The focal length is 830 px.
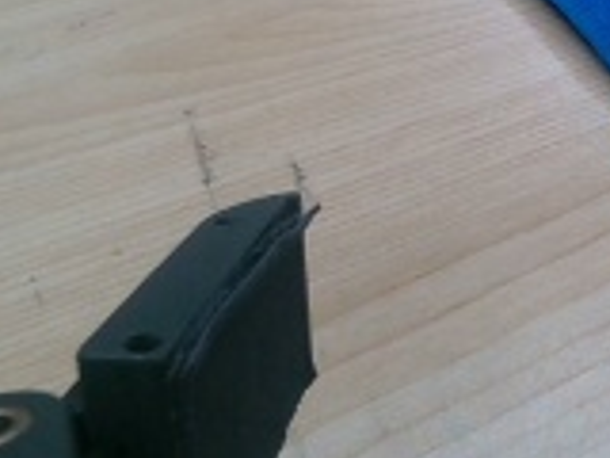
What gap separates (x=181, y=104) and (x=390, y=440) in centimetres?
11.5

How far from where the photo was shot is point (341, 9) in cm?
24.8

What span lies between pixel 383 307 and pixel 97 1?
0.149 meters

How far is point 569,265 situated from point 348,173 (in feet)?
0.196

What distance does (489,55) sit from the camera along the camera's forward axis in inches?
8.79

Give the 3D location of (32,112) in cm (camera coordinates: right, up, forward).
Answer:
(-7.1, 3.2, 24.3)

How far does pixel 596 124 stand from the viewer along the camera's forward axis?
0.199m

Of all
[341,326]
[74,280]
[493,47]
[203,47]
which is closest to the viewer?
[341,326]

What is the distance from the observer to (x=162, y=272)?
0.086 m

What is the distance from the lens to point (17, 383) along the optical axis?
0.619 ft

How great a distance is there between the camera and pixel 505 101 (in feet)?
0.692

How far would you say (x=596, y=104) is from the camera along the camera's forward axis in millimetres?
204

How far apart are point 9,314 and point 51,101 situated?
0.229ft

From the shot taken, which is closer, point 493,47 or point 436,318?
point 436,318

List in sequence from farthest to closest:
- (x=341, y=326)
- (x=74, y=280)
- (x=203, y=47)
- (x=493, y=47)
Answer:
(x=203, y=47) > (x=493, y=47) > (x=74, y=280) > (x=341, y=326)

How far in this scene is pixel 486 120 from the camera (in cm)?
20.8

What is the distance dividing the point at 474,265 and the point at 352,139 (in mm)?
51

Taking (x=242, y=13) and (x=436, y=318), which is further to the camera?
(x=242, y=13)

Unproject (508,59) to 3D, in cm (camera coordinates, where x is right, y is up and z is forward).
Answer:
(5.6, 4.7, 22.0)

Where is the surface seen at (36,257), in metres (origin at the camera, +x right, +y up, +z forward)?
(-0.060, -0.006, 0.210)

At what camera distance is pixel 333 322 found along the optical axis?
0.181 metres

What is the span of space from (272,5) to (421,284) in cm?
11.3

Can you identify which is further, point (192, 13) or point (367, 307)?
point (192, 13)
